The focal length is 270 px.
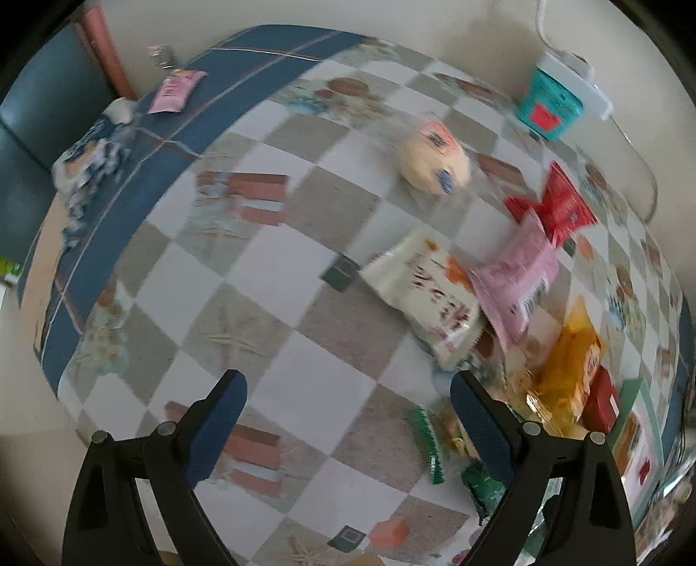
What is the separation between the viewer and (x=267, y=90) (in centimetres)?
23.8

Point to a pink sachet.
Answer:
[174,89]

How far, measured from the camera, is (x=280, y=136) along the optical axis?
0.217 metres

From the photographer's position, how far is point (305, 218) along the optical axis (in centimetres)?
19.6

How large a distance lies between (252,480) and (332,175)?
0.803ft

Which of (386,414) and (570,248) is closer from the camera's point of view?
(386,414)

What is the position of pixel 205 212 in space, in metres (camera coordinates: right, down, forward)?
(-0.120, -0.073, 0.195)

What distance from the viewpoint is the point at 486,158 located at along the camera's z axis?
0.224 m

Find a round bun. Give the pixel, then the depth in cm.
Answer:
(435, 161), 17.3 cm

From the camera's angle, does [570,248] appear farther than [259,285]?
Yes

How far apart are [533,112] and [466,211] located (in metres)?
0.231

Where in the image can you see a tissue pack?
[94, 161]

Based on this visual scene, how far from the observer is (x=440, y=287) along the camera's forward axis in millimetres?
168

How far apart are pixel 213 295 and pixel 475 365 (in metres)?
0.199

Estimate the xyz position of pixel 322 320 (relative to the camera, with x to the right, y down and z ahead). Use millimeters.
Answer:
(-16, 14, 179)

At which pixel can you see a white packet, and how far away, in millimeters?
[426, 292], 167 millimeters

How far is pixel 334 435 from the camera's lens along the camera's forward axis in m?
0.161

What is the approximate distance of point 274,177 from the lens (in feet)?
0.672

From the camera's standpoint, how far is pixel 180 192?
199 millimetres

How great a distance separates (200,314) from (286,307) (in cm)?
6.7

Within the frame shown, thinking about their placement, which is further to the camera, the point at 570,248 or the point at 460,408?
the point at 570,248
